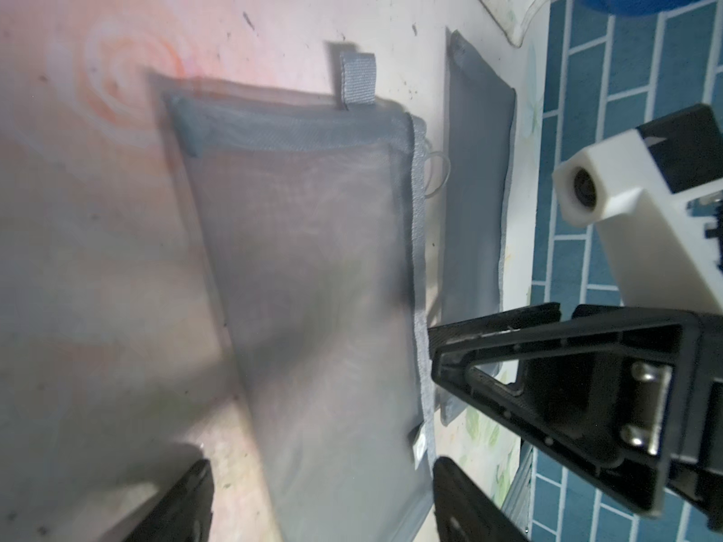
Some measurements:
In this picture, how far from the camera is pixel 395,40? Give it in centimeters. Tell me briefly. The z-distance from the camera to pixel 395,40 is 15.0cm.
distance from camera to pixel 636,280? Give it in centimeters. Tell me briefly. Pixel 636,280 sits 13.9cm from the camera.
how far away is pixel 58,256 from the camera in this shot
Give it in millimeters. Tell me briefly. The distance from the camera to pixel 58,256 is 59mm.
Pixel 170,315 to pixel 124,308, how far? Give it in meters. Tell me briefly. Pixel 124,308 lies at a distance from pixel 170,315 of about 0.011m.
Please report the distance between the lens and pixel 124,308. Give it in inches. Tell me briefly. Along the camera's viewing axis, pixel 124,308 is 2.7in out.
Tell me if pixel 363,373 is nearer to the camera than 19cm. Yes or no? Yes
